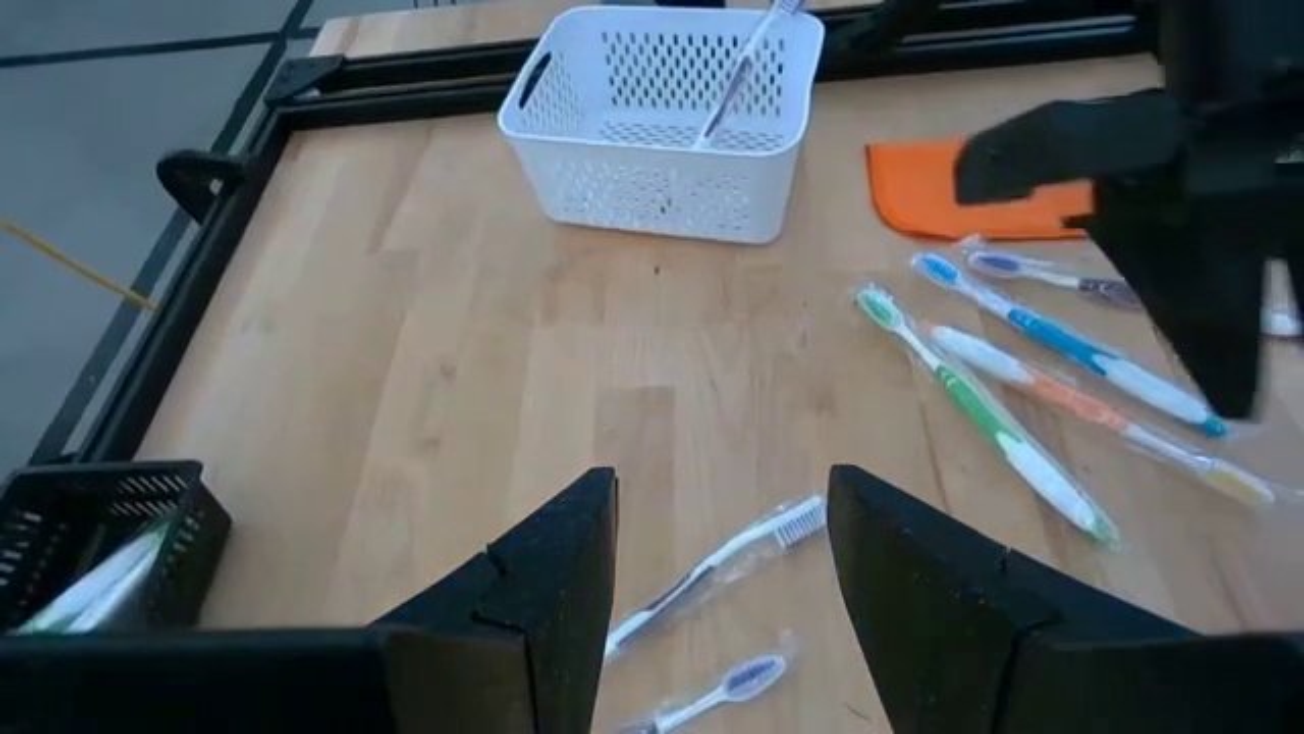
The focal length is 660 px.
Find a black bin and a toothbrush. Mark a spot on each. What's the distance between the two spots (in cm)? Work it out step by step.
Black bin: pixel (74, 506), depth ≈ 36.9 cm
Toothbrush: pixel (1025, 455), depth ≈ 34.0 cm
Gap across the image ≈ 52.2 cm
Depth gap = 36.9 - 34.0 = 2.9 cm
Straight-line distance = √(gap across the image² + depth gap²) = √(52.2² + 2.9²) = 52.3 cm
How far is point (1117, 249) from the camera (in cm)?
21.6
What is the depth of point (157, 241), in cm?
184.0
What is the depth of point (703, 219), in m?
0.433
